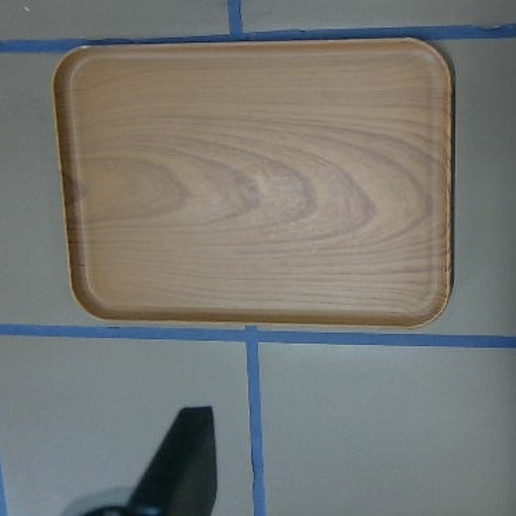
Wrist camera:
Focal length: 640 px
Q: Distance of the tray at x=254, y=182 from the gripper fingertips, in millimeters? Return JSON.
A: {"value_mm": 358}
